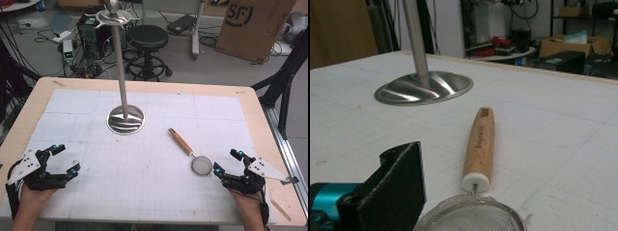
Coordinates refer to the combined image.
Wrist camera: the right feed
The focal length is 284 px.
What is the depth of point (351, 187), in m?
0.073
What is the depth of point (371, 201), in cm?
6.5
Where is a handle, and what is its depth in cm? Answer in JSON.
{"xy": [479, 147], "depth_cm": 22.9}
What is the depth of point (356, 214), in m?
0.061
